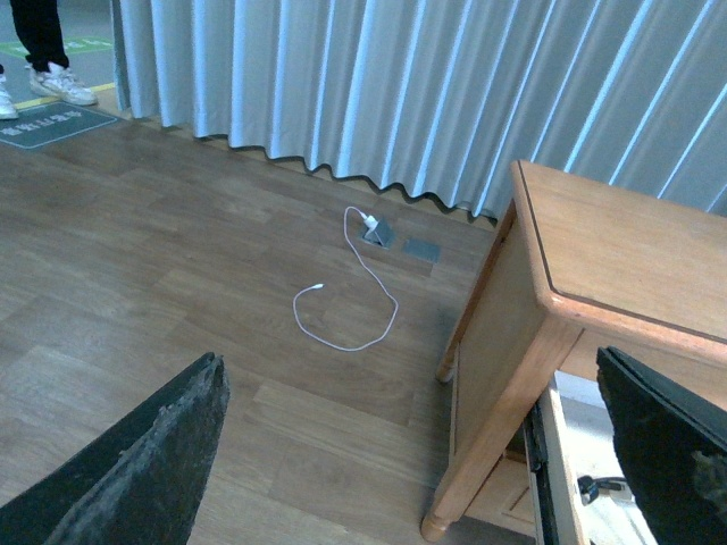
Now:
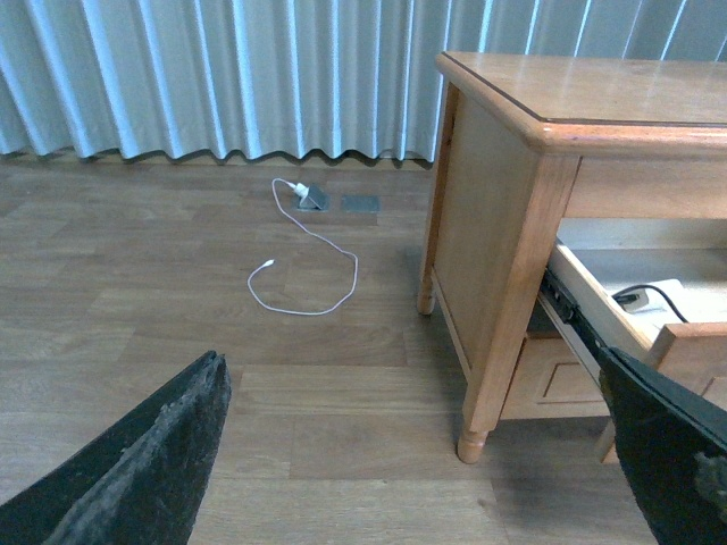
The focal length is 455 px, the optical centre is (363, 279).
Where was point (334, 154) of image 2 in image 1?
[413, 194]
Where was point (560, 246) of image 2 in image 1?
[552, 391]
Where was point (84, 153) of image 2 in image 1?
[198, 134]
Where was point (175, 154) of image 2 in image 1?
[272, 155]
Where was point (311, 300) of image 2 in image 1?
[344, 334]
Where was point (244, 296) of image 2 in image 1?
[286, 312]
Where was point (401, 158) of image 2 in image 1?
[476, 214]
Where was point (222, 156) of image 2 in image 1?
[311, 167]
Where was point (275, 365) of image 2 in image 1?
[291, 386]
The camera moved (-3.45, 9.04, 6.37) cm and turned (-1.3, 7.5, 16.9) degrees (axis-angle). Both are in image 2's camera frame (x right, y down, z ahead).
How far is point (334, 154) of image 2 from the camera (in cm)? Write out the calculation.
Same point in image 1: (413, 194)
Lens distortion: small
With the camera's turn undone = (413, 194) rotated by (1.3, -7.5, -16.9) degrees = (326, 181)
Disparity in y = 181 − 154 = 27 px
Pixels from centre = 181 − 279 = -98 px
Depth = (focal length × move down − pixels from centre × move ahead) ÷ disparity = (455 × 9.04 − (-98) × 6.37) ÷ 27 = (4113.2 − (-624.26)) ÷ 27 = 4737.46 ÷ 27 = 175.5 cm
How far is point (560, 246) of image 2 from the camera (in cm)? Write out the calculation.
Same point in image 1: (552, 391)
Lens distortion: small
With the camera's turn undone = (552, 391) rotated by (1.3, -7.5, -16.9) degrees = (507, 327)
Disparity in y = 327 − 246 = 81 px
Pixels from centre = 327 − 279 = 48 px
Depth = (focal length × move down − pixels from centre × move ahead) ÷ disparity = (455 × 9.04 − 48 × 6.37) ÷ 81 = (4113.2 − 305.76) ÷ 81 = 3807.44 ÷ 81 = 47.0 cm
